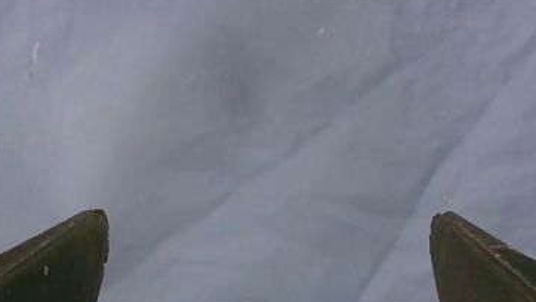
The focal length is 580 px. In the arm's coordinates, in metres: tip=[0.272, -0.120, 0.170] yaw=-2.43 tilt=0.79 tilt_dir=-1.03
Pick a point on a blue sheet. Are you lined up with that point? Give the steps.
Blue sheet: pixel (255, 37)
Spot straight below the gripper: (230, 160)
Offset right in the image ≈ 0.014 m
Offset up in the image ≈ 0.062 m
Image right, in the arm's axes = (cos(yaw), sin(yaw)) = (cos(-2.43), sin(-2.43)) = (-0.757, -0.653)
Image up, in the arm's axes = (-sin(yaw), cos(yaw)) = (0.653, -0.757)
Move = offset right × image right + offset up × image up = 0.014 × (-0.757, -0.653) + 0.062 × (0.653, -0.757) = (0.030, -0.056) m
Target = tip + move = (0.272, -0.120) + (0.030, -0.056) = (0.302, -0.176) m
Distance to move = √(0.030² + (-0.056)²) = 0.064 m
Lined up (within 0.02 m)? 0.064 ≥ 0.02, so no
